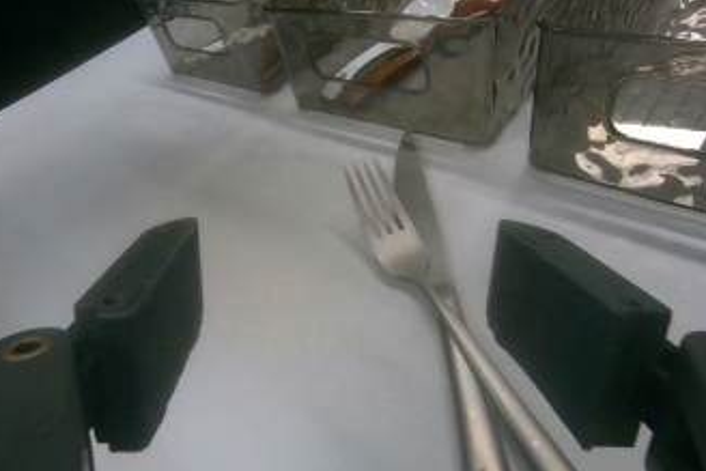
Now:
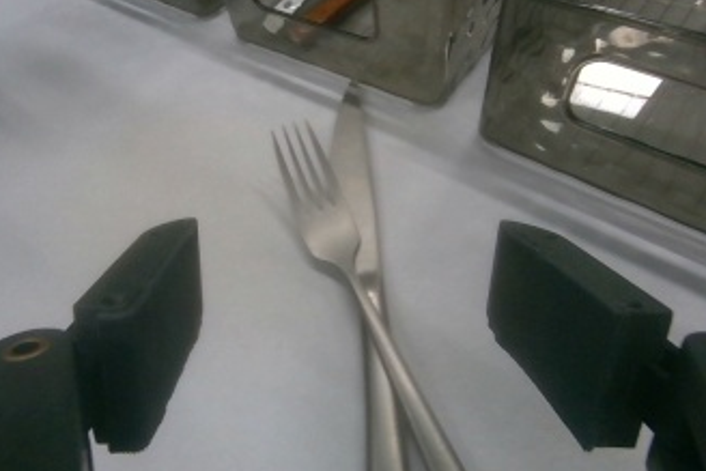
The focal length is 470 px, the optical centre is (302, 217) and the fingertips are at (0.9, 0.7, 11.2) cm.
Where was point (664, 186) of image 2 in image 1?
out of view
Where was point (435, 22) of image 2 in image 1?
[480, 72]
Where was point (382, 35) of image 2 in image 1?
[432, 88]
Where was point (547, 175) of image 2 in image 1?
[601, 194]
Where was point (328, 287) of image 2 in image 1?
[404, 300]
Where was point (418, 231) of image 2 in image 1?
[483, 247]
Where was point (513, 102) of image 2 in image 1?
[559, 130]
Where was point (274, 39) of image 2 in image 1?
[333, 104]
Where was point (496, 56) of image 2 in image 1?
[538, 94]
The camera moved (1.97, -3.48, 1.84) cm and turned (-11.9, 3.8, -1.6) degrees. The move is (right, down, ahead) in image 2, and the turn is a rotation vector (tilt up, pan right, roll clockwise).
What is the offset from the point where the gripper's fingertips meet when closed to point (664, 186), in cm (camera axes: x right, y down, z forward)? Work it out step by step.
Match in image 1: out of view, so can't triangulate
Depth by eye ~ 17.3 cm
Right of the camera ~ 13.5 cm
Down from the camera ~ -1.2 cm
From the fingertips = (right, down, depth) - fingertips = (13.5, -1.2, 17.3) - (0.9, 0.7, 11.2) = (12.6, -1.9, 6.1) cm
Is that point where the fingertips would close? no
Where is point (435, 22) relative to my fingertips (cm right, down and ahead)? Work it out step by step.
Match in image 1: (480, 72)
Lens distortion: small
Without the rotation = (480, 72) rotated by (11.9, -3.8, 1.6) degrees = (465, -34)
Disparity in y = -34 - 22 = -56 px
Pixels from centre = -34 - 217 = -251 px
Depth = (focal length * move down - pixels from centre * move ahead) / disparity = (470 * (-3.48) - (-251) * 1.84) / (-56) = (-1635.6 - (-461.84)) / (-56) = -1173.76 / (-56) = 21.0 cm
Right of the camera = (x - centre x) * depth / focal length = (435 - 302) * 21.0 / 470 = 5.9 cm
Down from the camera = (y - centre y) * depth / focal length = (22 - 217) * 21.0 / 470 = -8.7 cm
From the fingertips = (right, down, depth) - fingertips = (5.9, -8.7, 21.0) - (0.9, 0.7, 11.2) = (5.0, -9.4, 9.8) cm
Is that point where the fingertips would close? no
